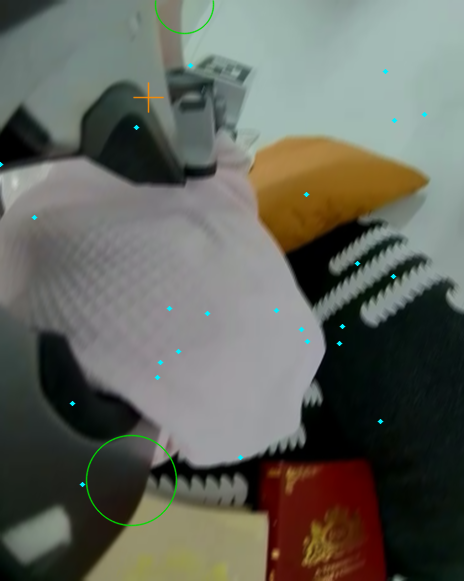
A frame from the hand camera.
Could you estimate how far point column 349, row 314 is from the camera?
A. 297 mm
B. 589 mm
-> A.
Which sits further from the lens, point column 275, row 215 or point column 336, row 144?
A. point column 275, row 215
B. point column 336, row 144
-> B.
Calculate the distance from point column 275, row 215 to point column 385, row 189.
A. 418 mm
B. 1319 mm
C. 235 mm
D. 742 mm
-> C.
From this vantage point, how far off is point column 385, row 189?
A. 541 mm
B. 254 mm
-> B.
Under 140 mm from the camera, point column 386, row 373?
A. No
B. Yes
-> A.
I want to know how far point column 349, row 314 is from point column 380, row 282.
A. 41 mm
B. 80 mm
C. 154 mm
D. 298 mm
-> B.
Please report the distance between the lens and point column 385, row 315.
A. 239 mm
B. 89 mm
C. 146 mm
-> A.
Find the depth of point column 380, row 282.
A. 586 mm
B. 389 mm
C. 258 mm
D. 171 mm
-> C.
